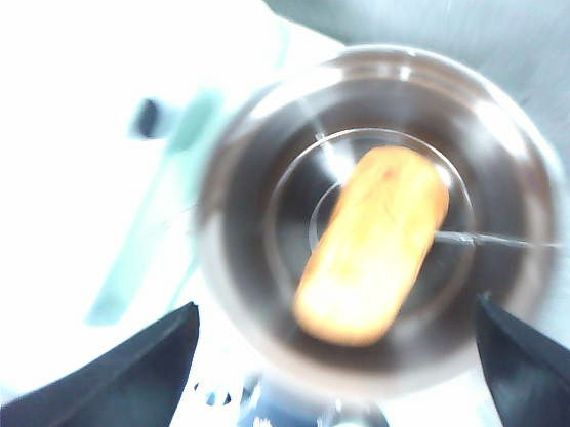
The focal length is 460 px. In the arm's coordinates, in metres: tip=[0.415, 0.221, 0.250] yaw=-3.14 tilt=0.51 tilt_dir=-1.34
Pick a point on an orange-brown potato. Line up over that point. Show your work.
Orange-brown potato: pixel (373, 243)
Where the gripper would land: (358, 294)
Gap right in the image ~ 0.006 m
Gap up in the image ~ 0.022 m
Image right, in the arm's axes = (cos(yaw), sin(yaw)) = (cos(-3.14), sin(-3.14)) = (-1.000, -0.002)
Image up, in the arm's axes = (-sin(yaw), cos(yaw)) = (0.002, -1.000)
Move = gap right * image right + gap up * image up = 0.006 * (-1.000, -0.002) + 0.022 * (0.002, -1.000) = (-0.006, -0.022) m
Goal = tip + move = (0.415, 0.221) + (-0.006, -0.022) = (0.409, 0.199) m
Length of the move = sqrt((-0.006)**2 + (-0.022)**2) = 0.023 m
Lined up already (within 0.02 m)? 0.023 >= 0.02, so no
